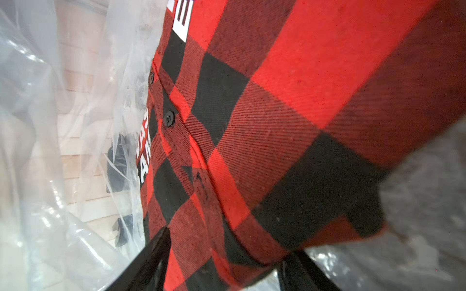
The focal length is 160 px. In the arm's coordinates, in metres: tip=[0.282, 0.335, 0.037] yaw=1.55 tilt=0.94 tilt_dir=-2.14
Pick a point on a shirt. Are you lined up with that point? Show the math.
Shirt: pixel (277, 101)
Spot straight below the gripper: (224, 236)
Error right in the image: about 0.036 m
Error up in the image: about 0.067 m
Image right, in the arm's axes = (cos(yaw), sin(yaw)) = (cos(1.55), sin(1.55)) = (0.021, 1.000)
Image up, in the arm's axes = (-sin(yaw), cos(yaw)) = (-1.000, 0.021)
Move = error right * image right + error up * image up = 0.036 * (0.021, 1.000) + 0.067 * (-1.000, 0.021) = (-0.066, 0.037) m
Goal = tip + move = (0.282, 0.335) + (-0.066, 0.037) = (0.216, 0.372) m
Length of the move = sqrt((-0.066)^2 + 0.037^2) = 0.076 m
Lined up (within 0.02 m)? 0.076 >= 0.02, so no
